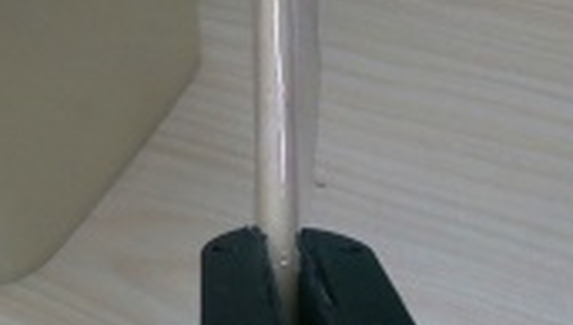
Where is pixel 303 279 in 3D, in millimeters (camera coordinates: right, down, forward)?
(2, 16, 96)

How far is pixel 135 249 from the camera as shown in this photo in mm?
241

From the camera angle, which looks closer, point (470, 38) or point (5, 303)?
point (5, 303)

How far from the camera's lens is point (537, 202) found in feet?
0.836

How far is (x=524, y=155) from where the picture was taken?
0.268 meters

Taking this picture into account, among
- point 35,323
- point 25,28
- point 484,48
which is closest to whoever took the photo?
point 25,28

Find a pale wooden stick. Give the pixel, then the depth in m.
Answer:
(279, 92), 0.114 m

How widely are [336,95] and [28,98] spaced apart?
4.98 inches

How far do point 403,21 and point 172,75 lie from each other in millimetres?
102

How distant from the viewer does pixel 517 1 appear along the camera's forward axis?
32.3 centimetres

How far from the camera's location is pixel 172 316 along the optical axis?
0.225 meters

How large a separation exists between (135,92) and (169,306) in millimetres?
75

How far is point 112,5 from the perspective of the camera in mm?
220

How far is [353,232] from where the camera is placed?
246 mm

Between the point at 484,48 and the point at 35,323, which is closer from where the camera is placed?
the point at 35,323

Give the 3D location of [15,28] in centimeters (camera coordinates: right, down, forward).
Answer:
(-6.9, -3.4, 18.3)

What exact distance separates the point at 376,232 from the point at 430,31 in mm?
104

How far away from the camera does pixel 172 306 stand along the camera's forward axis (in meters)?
0.227
